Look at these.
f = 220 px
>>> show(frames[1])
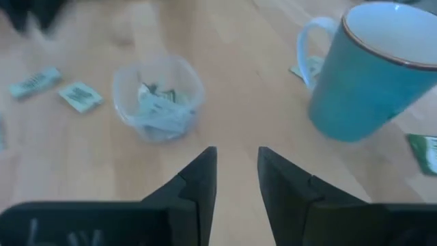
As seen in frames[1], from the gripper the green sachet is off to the right.
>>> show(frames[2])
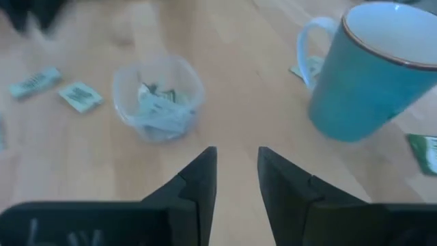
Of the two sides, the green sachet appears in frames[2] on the right.
